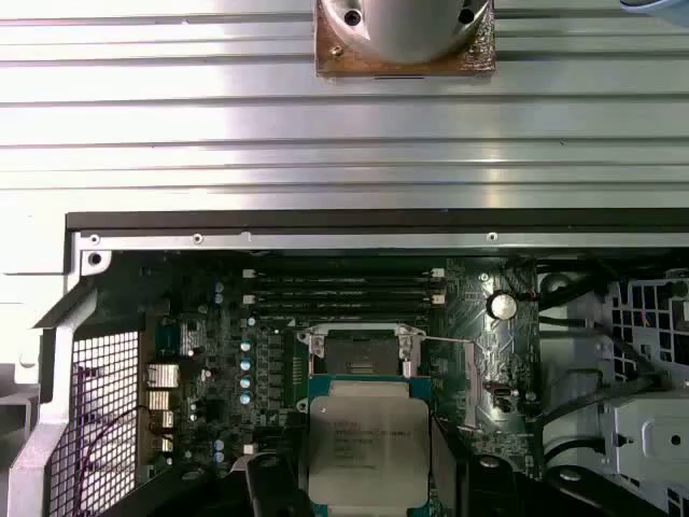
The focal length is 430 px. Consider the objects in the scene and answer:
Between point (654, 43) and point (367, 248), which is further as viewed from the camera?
point (654, 43)

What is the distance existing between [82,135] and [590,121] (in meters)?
0.456

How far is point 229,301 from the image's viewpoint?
0.345m

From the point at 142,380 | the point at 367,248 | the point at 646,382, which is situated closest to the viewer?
the point at 367,248

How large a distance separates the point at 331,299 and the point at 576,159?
0.249m

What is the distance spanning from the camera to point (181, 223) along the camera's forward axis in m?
0.199

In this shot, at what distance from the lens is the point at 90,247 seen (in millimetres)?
200

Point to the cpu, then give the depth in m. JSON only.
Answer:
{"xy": [360, 435], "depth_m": 0.151}

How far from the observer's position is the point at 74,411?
0.235m

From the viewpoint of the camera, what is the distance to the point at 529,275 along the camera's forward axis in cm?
34.4

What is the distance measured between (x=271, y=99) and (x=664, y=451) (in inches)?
15.30

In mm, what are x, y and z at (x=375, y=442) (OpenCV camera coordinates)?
(11, 63, 150)

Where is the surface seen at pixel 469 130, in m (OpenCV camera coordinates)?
(0.111, -0.117, 0.376)

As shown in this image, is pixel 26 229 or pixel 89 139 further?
pixel 89 139

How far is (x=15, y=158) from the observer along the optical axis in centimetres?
38.2

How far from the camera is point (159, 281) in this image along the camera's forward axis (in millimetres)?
286

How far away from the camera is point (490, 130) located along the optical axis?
0.376 m

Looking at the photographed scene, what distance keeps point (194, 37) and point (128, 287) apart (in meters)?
0.260
